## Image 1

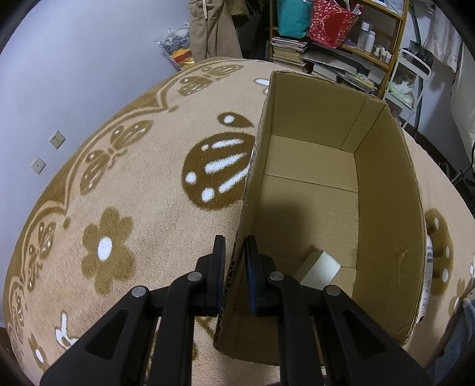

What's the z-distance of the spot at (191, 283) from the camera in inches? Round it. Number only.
3
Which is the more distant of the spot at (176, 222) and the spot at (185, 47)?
spot at (185, 47)
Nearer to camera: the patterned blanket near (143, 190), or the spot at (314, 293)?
spot at (314, 293)
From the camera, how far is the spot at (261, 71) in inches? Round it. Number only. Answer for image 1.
14
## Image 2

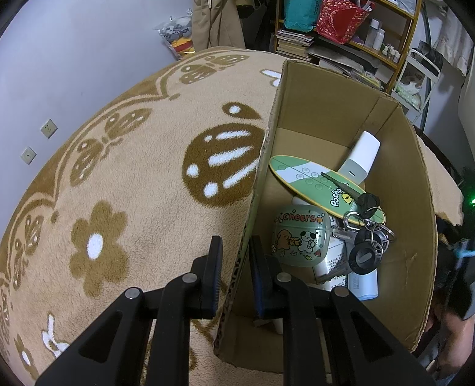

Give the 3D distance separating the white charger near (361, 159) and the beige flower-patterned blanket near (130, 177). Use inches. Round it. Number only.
11
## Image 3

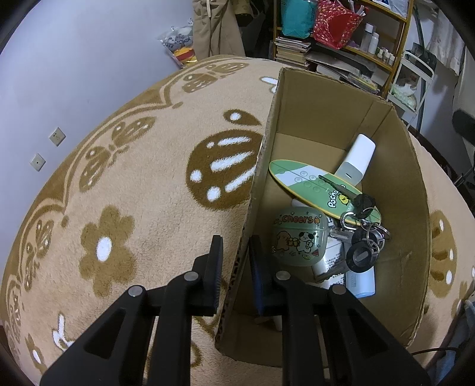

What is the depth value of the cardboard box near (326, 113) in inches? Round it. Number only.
7
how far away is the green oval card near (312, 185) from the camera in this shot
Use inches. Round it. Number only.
7
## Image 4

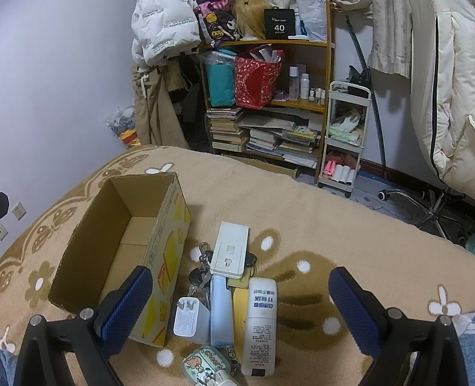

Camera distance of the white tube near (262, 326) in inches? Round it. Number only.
9
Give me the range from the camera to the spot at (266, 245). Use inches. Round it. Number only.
13
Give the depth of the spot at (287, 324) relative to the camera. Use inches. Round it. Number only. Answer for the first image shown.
2
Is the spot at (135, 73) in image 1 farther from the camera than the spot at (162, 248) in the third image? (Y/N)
Y
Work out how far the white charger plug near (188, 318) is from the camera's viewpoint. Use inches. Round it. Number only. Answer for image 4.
8
